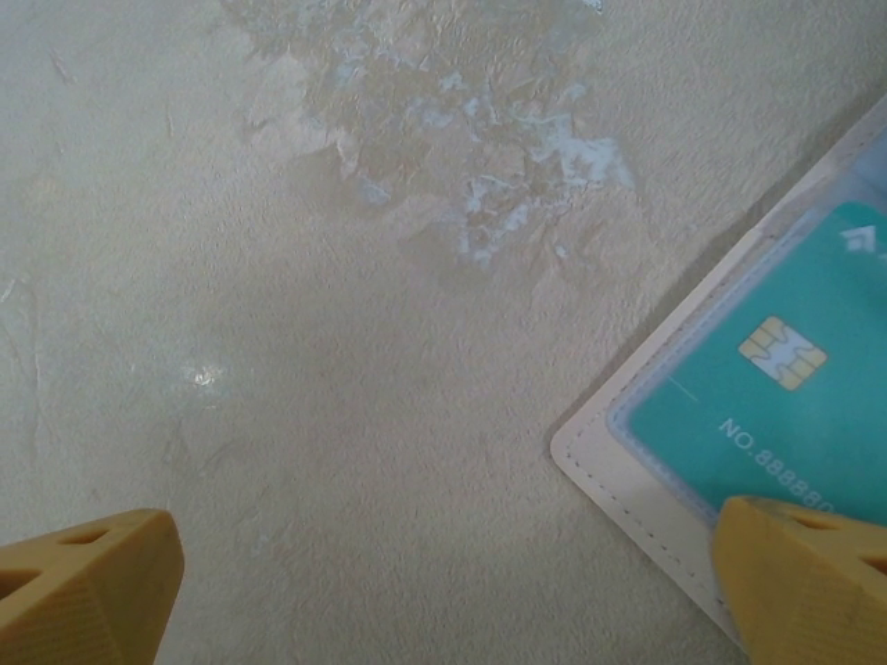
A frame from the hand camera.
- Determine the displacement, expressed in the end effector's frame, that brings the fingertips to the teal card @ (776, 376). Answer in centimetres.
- Shift 6.0 centimetres to the right, 2.2 centimetres up and 1.4 centimetres forward.
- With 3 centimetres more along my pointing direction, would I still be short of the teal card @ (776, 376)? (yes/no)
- no
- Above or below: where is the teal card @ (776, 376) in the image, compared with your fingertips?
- The teal card @ (776, 376) appears above the fingertips in the image.
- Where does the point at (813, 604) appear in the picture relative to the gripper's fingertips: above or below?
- The point at (813, 604) appears below the gripper's fingertips in the picture.
